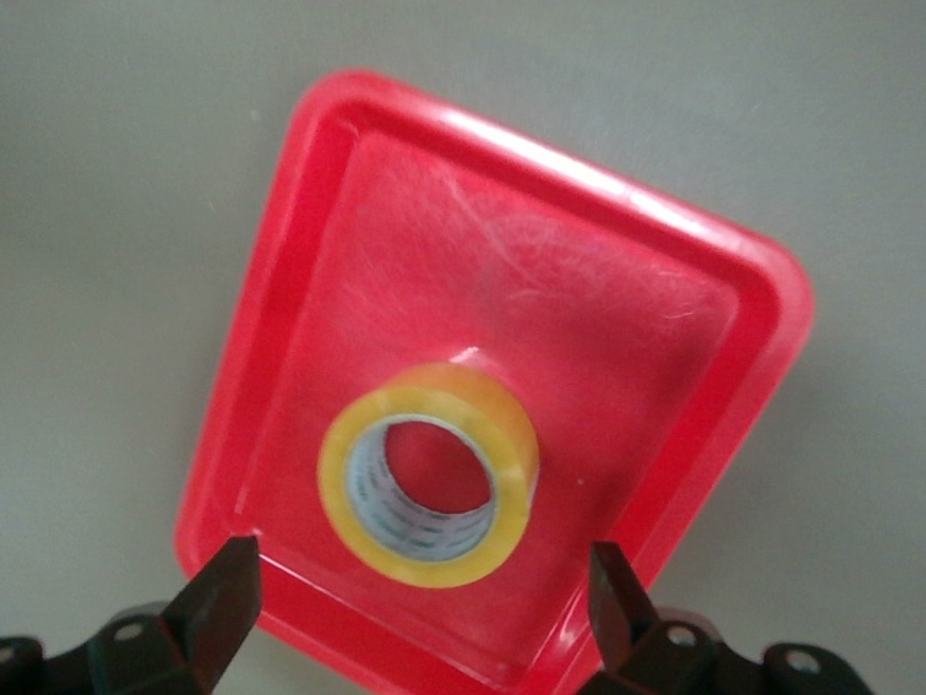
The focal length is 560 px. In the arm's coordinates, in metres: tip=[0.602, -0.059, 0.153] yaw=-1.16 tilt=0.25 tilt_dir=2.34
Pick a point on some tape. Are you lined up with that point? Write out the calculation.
Tape: pixel (501, 424)
Going straight down, the gripper lands at: (494, 430)
Offset right in the image: about 0.003 m
Offset up in the image: about 0.001 m
Image right, in the arm's axes = (cos(yaw), sin(yaw)) = (cos(-1.16), sin(-1.16)) = (0.399, -0.917)
Image up, in the arm's axes = (-sin(yaw), cos(yaw)) = (0.917, 0.399)
Move = offset right * image right + offset up * image up = 0.003 * (0.399, -0.917) + 0.001 * (0.917, 0.399) = (0.002, -0.002) m
Goal = tip + move = (0.602, -0.059) + (0.002, -0.002) = (0.604, -0.061) m
Length of the move = sqrt(0.002^2 + (-0.002)^2) = 0.003 m
Lined up (within 0.02 m)? 0.003 < 0.02, so yes
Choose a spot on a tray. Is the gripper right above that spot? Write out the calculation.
Tray: pixel (579, 290)
Going straight down, the gripper lands at: (494, 430)
Offset right in the image: about 0.037 m
Offset up in the image: about 0.061 m
Image right, in the arm's axes = (cos(yaw), sin(yaw)) = (cos(-1.16), sin(-1.16)) = (0.399, -0.917)
Image up, in the arm's axes = (-sin(yaw), cos(yaw)) = (0.917, 0.399)
Move = offset right * image right + offset up * image up = 0.037 * (0.399, -0.917) + 0.061 * (0.917, 0.399) = (0.071, -0.010) m
Goal = tip + move = (0.602, -0.059) + (0.071, -0.010) = (0.673, -0.069) m
Length of the move = sqrt(0.071^2 + (-0.010)^2) = 0.072 m
Lined up (within 0.02 m)? 0.072 >= 0.02, so no
